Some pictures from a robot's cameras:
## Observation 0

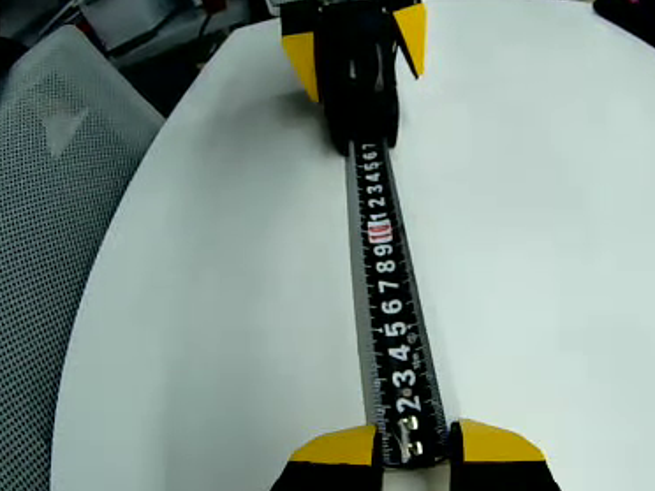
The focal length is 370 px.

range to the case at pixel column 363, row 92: 20.6 cm.
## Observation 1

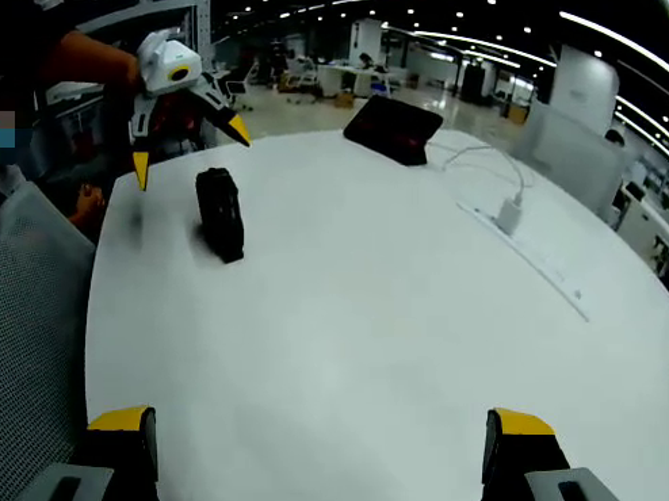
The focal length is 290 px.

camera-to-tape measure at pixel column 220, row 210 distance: 30.5 cm.
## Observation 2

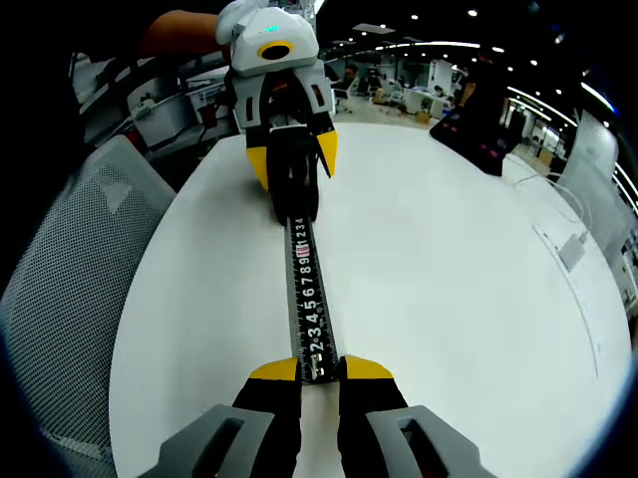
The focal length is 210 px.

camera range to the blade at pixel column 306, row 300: 14.6 cm.
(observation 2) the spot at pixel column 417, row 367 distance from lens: 11.9 cm.
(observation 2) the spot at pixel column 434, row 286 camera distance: 16.0 cm.
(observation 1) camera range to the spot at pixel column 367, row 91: 376.7 cm.
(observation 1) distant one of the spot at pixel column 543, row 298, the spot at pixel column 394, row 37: The spot at pixel column 394, row 37.
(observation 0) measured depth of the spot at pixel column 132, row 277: 21.1 cm.
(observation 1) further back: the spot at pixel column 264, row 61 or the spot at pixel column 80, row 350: The spot at pixel column 264, row 61.
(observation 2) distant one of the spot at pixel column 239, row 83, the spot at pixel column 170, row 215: The spot at pixel column 170, row 215.
